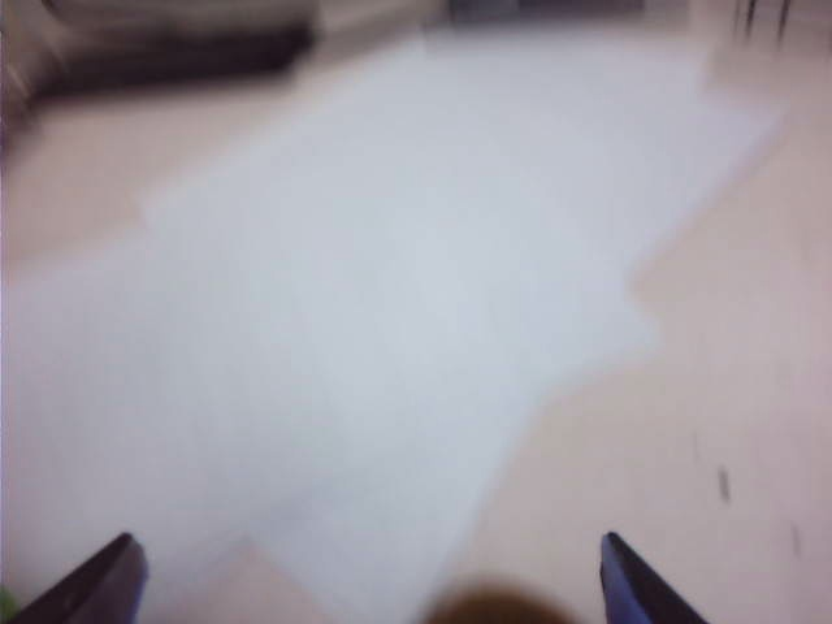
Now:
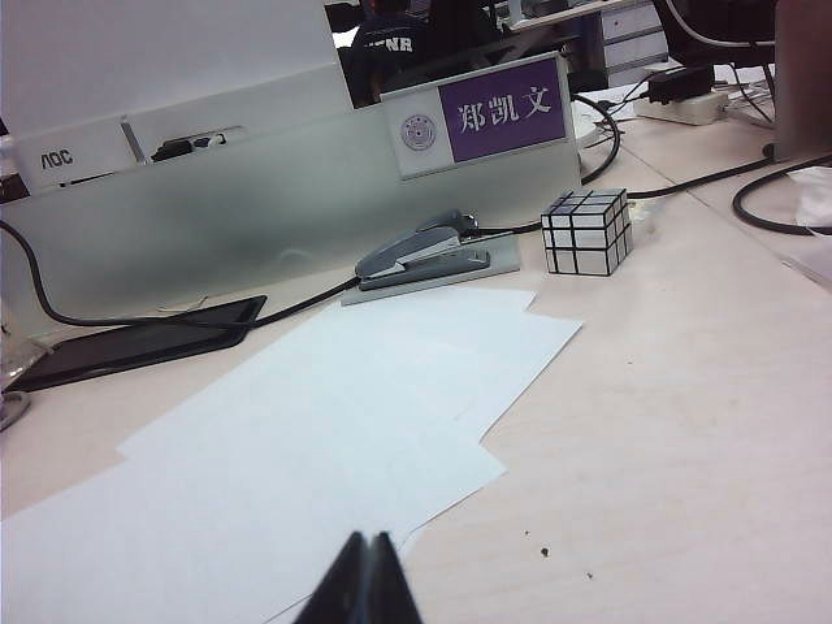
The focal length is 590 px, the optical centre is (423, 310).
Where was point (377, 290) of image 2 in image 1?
[475, 25]
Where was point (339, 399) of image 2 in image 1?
[423, 183]
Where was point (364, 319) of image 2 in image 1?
[458, 68]
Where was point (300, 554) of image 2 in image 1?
[370, 397]
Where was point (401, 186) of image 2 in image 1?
out of view
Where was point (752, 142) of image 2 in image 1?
out of view
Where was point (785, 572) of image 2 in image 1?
out of view
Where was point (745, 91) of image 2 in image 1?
out of view
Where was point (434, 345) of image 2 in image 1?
[559, 122]
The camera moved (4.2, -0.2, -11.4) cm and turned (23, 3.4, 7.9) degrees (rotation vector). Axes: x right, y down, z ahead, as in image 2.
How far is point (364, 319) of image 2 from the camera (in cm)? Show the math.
Same point in image 1: (458, 68)
Lens distortion: small
Corrected for the turn = (458, 68) rotated by (-23, -3.4, -7.9) degrees = (406, 317)
Disparity in x = 406 - 364 = 42 px
Pixels from centre = 406 - 423 = -17 px
Depth = (focal length * move right - pixels from centre * move ahead) / disparity = (590 * 4.2 - (-17) * (-11.4)) / 42 = (2478 - 193.8) / 42 = 2284.2 / 42 = 54.4 cm
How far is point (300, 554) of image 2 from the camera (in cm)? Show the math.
Same point in image 1: (370, 397)
Lens distortion: small
Corrected for the turn = (370, 397) rotated by (-23, -3.4, -7.9) degrees = (356, 682)
Disparity in y = 682 - 554 = 128 px
Pixels from centre = 682 - 310 = 372 px
Depth = (focal length * move down - pixels from centre * move ahead) / disparity = (590 * (-0.2) - 372 * (-11.4)) / 128 = (-118 - (-4240.8)) / 128 = 4122.8 / 128 = 32.2 cm
